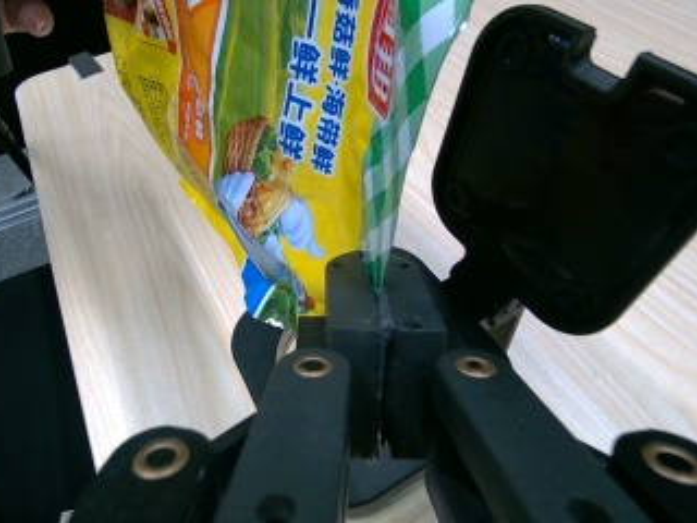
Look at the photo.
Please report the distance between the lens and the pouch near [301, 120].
131 mm
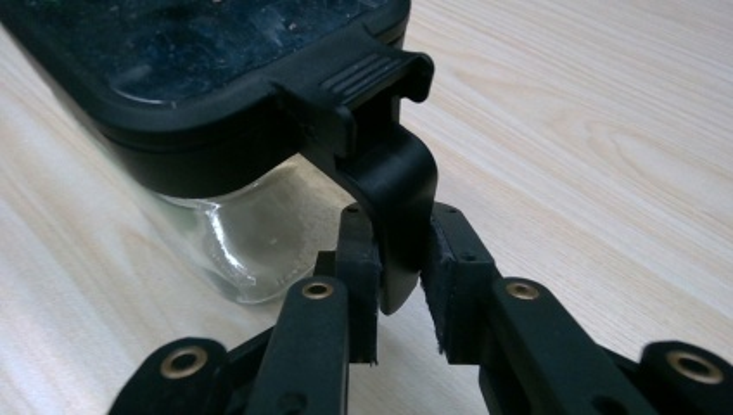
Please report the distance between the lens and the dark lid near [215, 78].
66 mm
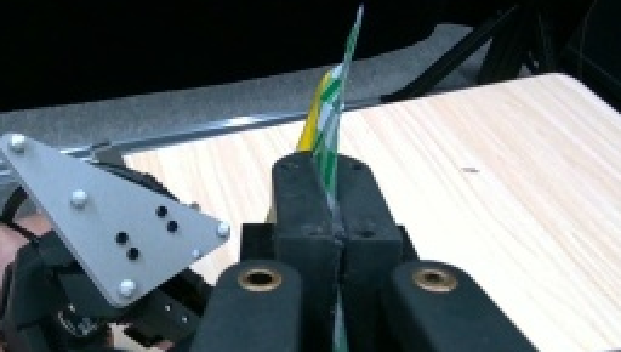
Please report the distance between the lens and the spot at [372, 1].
1397 mm
